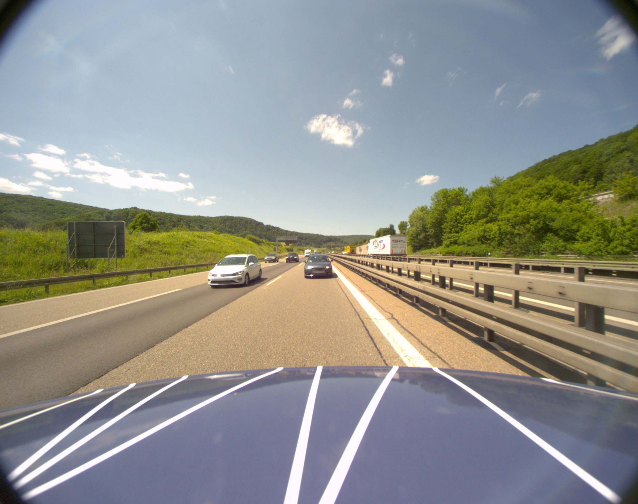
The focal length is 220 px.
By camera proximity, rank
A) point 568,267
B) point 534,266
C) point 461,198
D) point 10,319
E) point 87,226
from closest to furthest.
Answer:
1. point 10,319
2. point 87,226
3. point 568,267
4. point 534,266
5. point 461,198

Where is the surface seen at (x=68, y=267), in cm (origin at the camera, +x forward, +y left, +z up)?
(1409, 1585, -83)

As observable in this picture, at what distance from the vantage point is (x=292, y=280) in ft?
43.8

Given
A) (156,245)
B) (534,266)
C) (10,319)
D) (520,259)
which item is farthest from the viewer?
(156,245)

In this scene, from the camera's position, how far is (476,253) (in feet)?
107

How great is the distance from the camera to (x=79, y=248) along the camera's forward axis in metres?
14.7

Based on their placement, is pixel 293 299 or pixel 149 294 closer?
pixel 293 299

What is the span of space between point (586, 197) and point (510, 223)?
489 inches

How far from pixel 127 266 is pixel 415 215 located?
50593 millimetres

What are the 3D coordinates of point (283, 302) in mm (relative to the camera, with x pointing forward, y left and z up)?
(7571, 1236, -1627)

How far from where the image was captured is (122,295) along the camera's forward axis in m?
10.1

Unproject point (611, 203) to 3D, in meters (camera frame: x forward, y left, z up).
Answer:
(27.07, -35.19, 6.20)

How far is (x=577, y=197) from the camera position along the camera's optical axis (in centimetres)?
3102

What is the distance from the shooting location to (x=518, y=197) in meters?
29.7

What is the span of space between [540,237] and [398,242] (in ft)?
48.5

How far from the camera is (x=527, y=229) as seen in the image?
25.6 metres

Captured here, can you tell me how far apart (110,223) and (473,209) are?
155 feet

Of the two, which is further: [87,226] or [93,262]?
[93,262]

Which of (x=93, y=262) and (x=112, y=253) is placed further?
(x=93, y=262)

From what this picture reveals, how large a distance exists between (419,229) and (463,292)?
5007 cm

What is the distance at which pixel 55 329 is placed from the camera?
5.49 meters

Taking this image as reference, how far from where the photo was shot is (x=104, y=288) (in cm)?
1203

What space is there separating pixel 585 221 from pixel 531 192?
755cm
